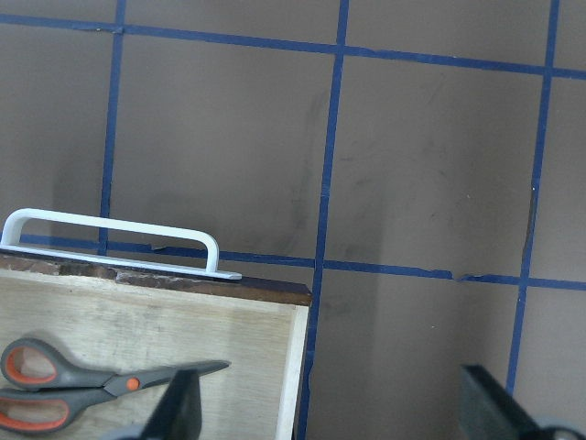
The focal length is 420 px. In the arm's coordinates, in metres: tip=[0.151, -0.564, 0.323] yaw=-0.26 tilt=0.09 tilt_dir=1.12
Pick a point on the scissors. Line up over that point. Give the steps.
Scissors: pixel (61, 389)
Where the gripper would land: (309, 300)
Gap right in the image: about -0.207 m
Gap up in the image: about -0.082 m
Image right, in the arm's axes = (cos(yaw), sin(yaw)) = (cos(-0.26), sin(-0.26)) = (0.966, -0.257)
Image up, in the arm's axes = (-sin(yaw), cos(yaw)) = (0.257, 0.966)
Move = gap right * image right + gap up * image up = -0.207 * (0.966, -0.257) + (-0.082) * (0.257, 0.966) = (-0.221, -0.026) m
Goal = tip + move = (0.151, -0.564) + (-0.221, -0.026) = (-0.070, -0.590) m
Distance to move = sqrt((-0.221)^2 + (-0.026)^2) = 0.223 m
Lined up before moving (within 0.02 m)? 0.223 >= 0.02, so no
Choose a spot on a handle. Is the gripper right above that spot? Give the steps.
Handle: pixel (19, 217)
Where the gripper would land: (309, 300)
Gap right in the image: about -0.223 m
Gap up in the image: about 0.063 m
Image right, in the arm's axes = (cos(yaw), sin(yaw)) = (cos(-0.26), sin(-0.26)) = (0.966, -0.257)
Image up, in the arm's axes = (-sin(yaw), cos(yaw)) = (0.257, 0.966)
Move = gap right * image right + gap up * image up = -0.223 * (0.966, -0.257) + 0.063 * (0.257, 0.966) = (-0.199, 0.118) m
Goal = tip + move = (0.151, -0.564) + (-0.199, 0.118) = (-0.048, -0.446) m
Distance to move = sqrt((-0.199)^2 + 0.118^2) = 0.231 m
Lined up (within 0.02 m)? 0.231 >= 0.02, so no
